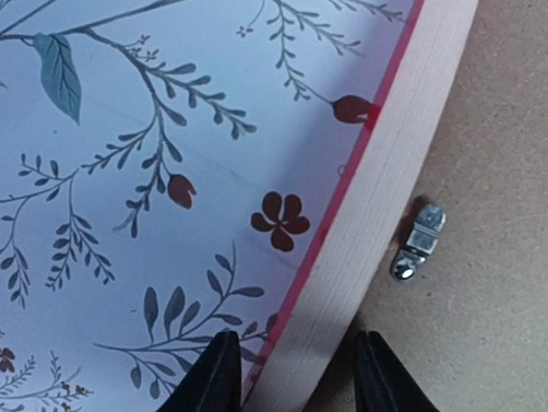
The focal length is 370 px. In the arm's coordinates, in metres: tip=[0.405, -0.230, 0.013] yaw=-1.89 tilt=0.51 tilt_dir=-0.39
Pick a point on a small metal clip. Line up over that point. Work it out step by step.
Small metal clip: pixel (423, 240)
Where the gripper would land: (297, 344)
Gap right in the image ≈ 0.037 m
Gap up in the image ≈ 0.029 m
Image right, in the arm's axes = (cos(yaw), sin(yaw)) = (cos(-1.89), sin(-1.89)) = (-0.314, -0.949)
Image up, in the arm's axes = (-sin(yaw), cos(yaw)) = (0.949, -0.314)
Move = gap right × image right + gap up × image up = 0.037 × (-0.314, -0.949) + 0.029 × (0.949, -0.314) = (0.016, -0.044) m
Target = tip + move = (0.405, -0.230) + (0.016, -0.044) = (0.421, -0.274) m
Length of the move = √(0.016² + (-0.044)²) = 0.047 m
Lined up before moving (within 0.02 m)? 0.047 ≥ 0.02, so no
